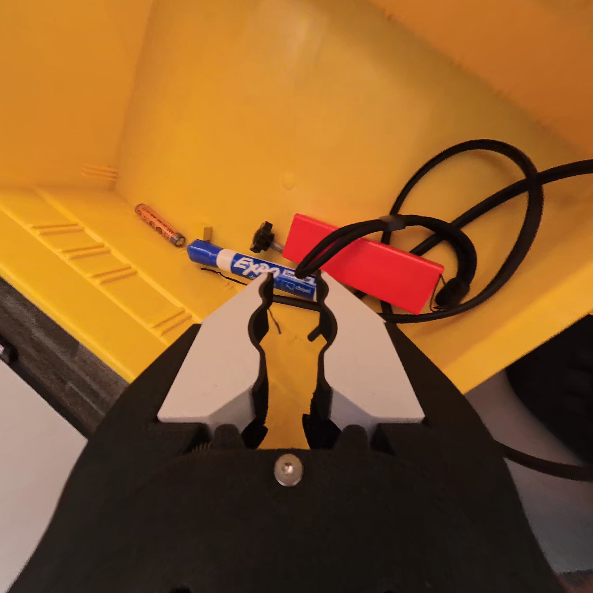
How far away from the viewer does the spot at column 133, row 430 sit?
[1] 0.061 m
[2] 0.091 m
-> [1]
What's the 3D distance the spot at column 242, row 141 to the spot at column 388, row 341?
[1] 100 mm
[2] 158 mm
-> [2]
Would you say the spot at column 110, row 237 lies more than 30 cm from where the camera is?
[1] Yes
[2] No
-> [2]
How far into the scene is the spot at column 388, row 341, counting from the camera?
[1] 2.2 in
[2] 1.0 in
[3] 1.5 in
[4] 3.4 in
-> [4]
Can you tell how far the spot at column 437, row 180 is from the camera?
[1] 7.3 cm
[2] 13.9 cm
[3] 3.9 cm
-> [2]
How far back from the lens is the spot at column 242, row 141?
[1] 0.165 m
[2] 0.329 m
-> [1]
